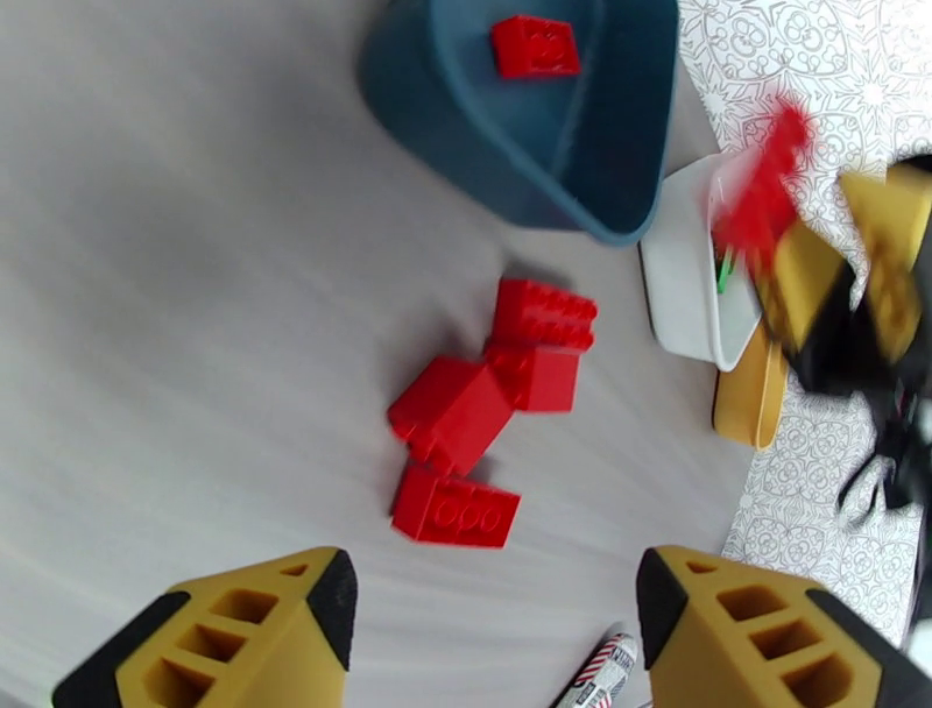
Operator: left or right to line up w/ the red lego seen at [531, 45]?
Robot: Right
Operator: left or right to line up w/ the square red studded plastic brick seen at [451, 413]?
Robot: Left
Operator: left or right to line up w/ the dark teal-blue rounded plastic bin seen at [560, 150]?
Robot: Right
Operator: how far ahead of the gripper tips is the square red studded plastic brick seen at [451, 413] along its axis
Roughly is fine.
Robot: 11 cm
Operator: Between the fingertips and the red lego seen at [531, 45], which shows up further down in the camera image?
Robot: The fingertips
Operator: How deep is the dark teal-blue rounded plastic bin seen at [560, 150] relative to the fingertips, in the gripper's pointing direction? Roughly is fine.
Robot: 24 cm
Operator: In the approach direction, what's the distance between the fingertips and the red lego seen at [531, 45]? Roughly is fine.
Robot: 21 cm
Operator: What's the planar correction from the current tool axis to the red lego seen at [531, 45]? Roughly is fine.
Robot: Right by 3 cm / up by 12 cm
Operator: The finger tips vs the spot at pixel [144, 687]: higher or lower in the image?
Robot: Higher
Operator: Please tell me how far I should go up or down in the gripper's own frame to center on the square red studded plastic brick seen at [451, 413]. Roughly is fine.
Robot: Down by 3 cm
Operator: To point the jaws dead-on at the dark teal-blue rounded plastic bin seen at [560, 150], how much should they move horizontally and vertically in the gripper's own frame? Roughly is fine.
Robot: Right by 5 cm / up by 6 cm
